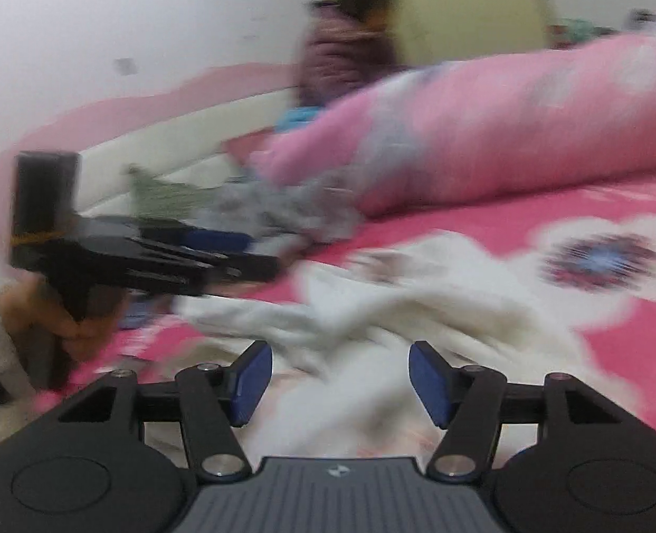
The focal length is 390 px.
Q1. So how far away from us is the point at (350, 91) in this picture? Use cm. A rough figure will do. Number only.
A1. 101

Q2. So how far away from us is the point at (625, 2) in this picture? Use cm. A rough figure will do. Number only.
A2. 144

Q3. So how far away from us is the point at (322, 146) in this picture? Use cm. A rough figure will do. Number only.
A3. 73

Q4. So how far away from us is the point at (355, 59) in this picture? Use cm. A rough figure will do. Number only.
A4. 104

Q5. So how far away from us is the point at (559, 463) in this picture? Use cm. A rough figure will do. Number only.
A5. 5

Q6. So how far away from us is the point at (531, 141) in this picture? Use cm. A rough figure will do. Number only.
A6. 54

